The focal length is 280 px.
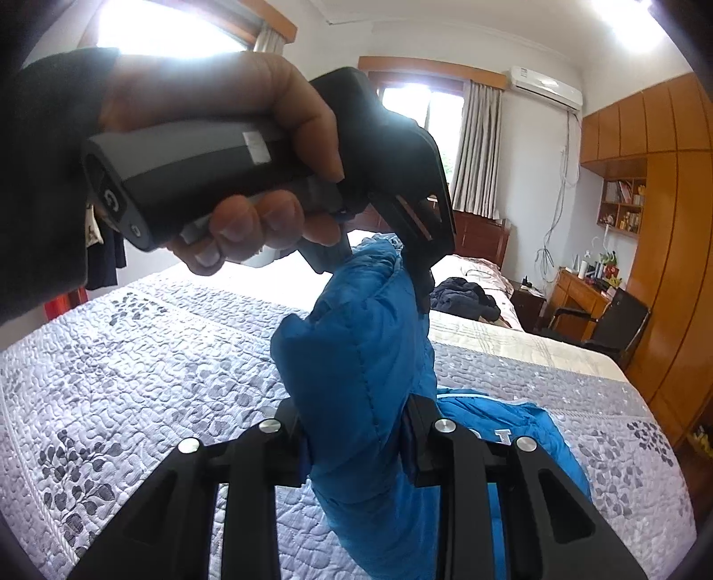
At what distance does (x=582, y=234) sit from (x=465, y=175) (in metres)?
1.594

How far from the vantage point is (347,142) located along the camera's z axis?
14.0 centimetres

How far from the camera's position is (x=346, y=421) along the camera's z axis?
0.086 m

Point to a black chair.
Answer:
[611,321]

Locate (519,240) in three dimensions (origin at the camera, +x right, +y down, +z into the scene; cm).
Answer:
(178.0, -69.2, 256.3)

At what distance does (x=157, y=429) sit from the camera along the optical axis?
24.2 centimetres

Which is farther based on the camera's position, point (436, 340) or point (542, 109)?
point (542, 109)

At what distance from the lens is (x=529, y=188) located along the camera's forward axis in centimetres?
233.4

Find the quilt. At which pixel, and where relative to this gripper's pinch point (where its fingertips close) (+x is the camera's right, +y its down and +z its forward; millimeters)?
[156, 357], offset (-339, 54, 235)

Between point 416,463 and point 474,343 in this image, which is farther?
point 474,343

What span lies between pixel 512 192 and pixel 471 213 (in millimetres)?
564

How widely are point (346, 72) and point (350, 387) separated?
0.156 m

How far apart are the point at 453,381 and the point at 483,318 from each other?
47.9cm

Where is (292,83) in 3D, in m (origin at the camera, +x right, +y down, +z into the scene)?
(-0.029, -0.101, 0.092)

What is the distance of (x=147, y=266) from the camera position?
53.13 inches

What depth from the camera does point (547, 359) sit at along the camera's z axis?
0.549 meters

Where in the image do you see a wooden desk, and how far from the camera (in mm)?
(575, 286), 2085 mm

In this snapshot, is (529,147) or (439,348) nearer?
(439,348)

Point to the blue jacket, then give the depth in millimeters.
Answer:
(357, 357), 87 millimeters

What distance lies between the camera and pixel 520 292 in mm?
2344

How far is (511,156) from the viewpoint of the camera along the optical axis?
2261 millimetres
